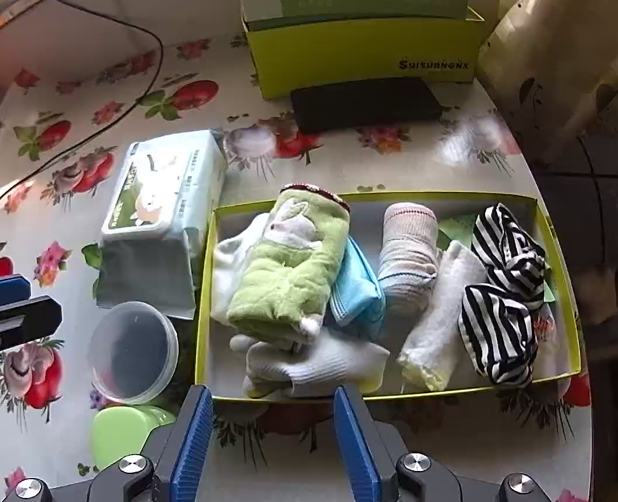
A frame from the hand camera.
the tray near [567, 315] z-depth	22.6 cm
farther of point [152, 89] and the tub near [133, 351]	Point [152, 89]
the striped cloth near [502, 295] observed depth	22.0 cm
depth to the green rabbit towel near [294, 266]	23.2 cm
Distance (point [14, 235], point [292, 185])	38.2 cm
